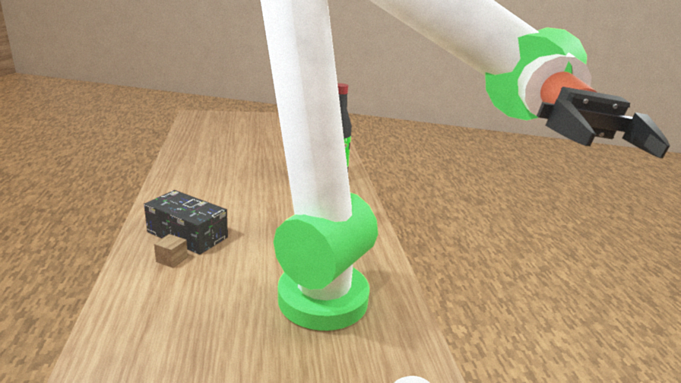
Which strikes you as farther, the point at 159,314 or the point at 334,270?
the point at 159,314

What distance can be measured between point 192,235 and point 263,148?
1.735 feet

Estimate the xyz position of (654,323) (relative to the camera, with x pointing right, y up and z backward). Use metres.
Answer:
(1.155, -0.486, -1.824)

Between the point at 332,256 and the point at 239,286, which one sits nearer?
the point at 332,256

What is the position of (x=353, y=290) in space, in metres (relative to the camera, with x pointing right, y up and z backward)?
(0.020, -0.151, -0.753)

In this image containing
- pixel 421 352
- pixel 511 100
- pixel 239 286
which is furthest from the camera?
pixel 239 286

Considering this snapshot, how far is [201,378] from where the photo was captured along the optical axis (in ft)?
2.054

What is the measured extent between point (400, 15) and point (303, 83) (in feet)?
0.493

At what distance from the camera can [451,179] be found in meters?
2.889

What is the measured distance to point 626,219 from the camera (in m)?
2.576

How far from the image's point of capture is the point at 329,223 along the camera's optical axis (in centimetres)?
67.3

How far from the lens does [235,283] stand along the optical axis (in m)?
0.806

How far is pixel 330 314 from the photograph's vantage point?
0.704m

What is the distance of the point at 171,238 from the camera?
84.3 cm

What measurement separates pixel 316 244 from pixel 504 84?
0.325m

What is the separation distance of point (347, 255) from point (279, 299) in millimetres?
144

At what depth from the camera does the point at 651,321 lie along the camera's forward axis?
1836 mm
